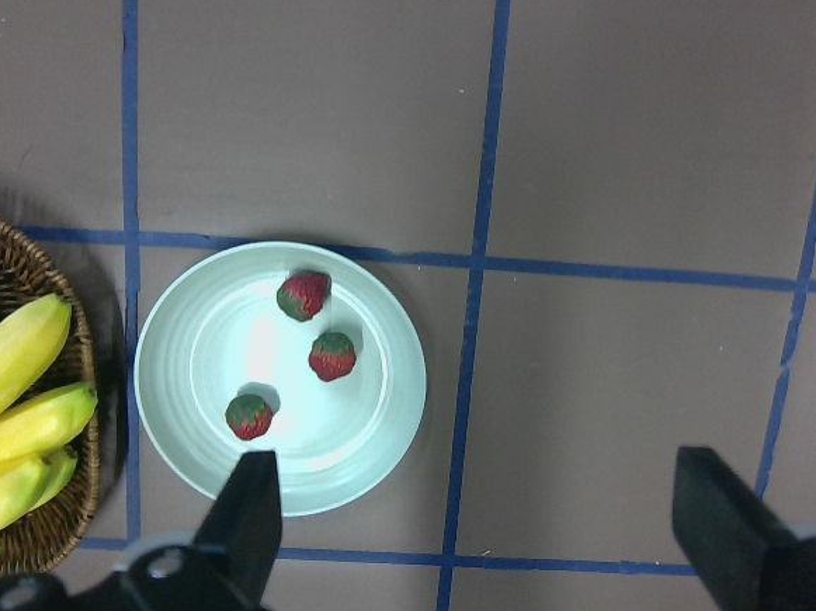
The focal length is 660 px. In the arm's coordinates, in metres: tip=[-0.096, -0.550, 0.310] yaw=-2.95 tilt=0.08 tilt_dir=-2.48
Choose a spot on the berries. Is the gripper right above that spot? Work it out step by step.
Berries: at (332, 354)
Where the gripper would land: (423, 287)
Offset right in the picture ≈ -0.063 m
Offset up in the picture ≈ -0.039 m
Picture right, in the arm's axes = (cos(yaw), sin(yaw)) = (cos(-2.95), sin(-2.95)) = (-0.982, -0.190)
Picture up, in the arm's axes = (-sin(yaw), cos(yaw)) = (0.190, -0.982)
Move = offset right * picture right + offset up * picture up = -0.063 * (-0.982, -0.190) + (-0.039) * (0.190, -0.982) = (0.054, 0.050) m
Target = tip + move = (-0.096, -0.550) + (0.054, 0.050) = (-0.042, -0.500) m
Distance to move = sqrt(0.054^2 + 0.050^2) = 0.074 m
Lined up (within 0.02 m)? 0.074 >= 0.02, so no
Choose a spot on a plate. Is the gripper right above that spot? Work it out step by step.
Plate: at (193, 365)
Where the gripper would land: (423, 287)
Offset right in the picture ≈ -0.162 m
Offset up in the picture ≈ -0.050 m
Picture right, in the arm's axes = (cos(yaw), sin(yaw)) = (cos(-2.95), sin(-2.95)) = (-0.982, -0.190)
Picture up, in the arm's axes = (-sin(yaw), cos(yaw)) = (0.190, -0.982)
Move = offset right * picture right + offset up * picture up = -0.162 * (-0.982, -0.190) + (-0.050) * (0.190, -0.982) = (0.150, 0.080) m
Target = tip + move = (-0.096, -0.550) + (0.150, 0.080) = (0.054, -0.470) m
Distance to move = sqrt(0.150^2 + 0.080^2) = 0.170 m
Lined up (within 0.02 m)? 0.170 >= 0.02, so no
